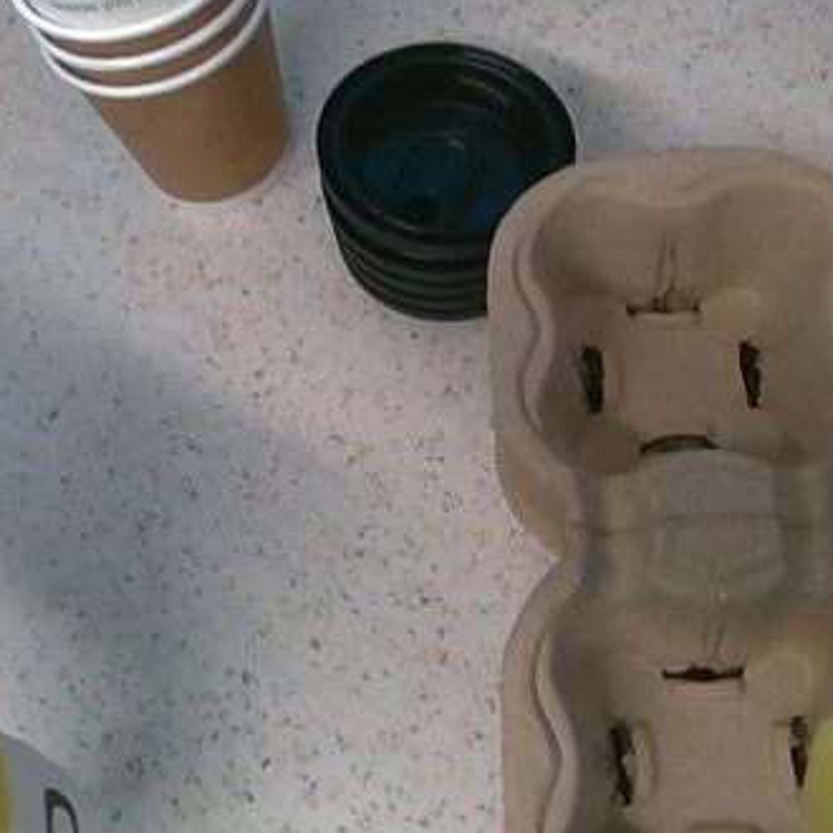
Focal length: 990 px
Question: Which direction in the camera image, right or left, would you advise sending the gripper so it ends up farther from the brown pulp cup carrier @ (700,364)? Return JSON.
Answer: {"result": "left"}

Question: A person stands in front of the camera, facing it. Which of their hands, right or left, is farther from the brown pulp cup carrier? Return JSON.
Answer: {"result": "right"}

